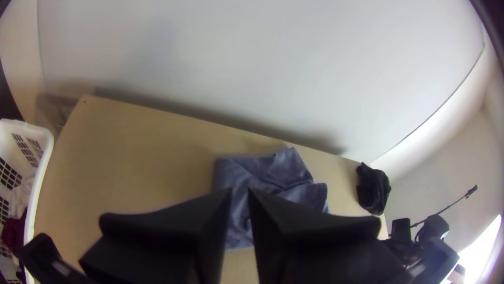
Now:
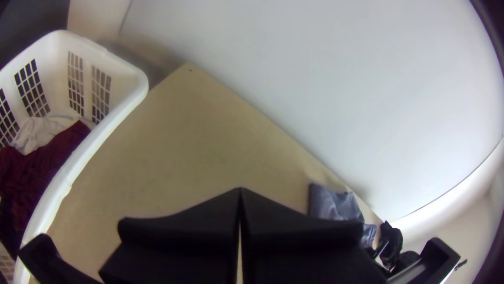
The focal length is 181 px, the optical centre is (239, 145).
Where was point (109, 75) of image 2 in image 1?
[34, 140]
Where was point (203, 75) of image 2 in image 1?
[95, 100]
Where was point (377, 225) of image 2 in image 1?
[352, 171]
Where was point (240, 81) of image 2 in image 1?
[136, 82]
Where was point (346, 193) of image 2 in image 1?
[275, 155]
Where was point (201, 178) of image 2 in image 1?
[96, 193]
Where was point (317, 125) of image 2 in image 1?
[228, 90]
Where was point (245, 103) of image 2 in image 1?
[134, 106]
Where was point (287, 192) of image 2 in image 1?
[183, 179]
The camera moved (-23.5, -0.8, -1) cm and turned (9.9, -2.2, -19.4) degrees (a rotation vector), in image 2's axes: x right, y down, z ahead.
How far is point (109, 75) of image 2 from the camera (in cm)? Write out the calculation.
Match in image 1: (34, 140)
Lens distortion: too large to triangulate
Depth by eye ≈ 27.7 cm
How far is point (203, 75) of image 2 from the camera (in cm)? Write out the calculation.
Match in image 1: (95, 100)
Lens distortion: too large to triangulate
Depth by eye ≈ 41.0 cm
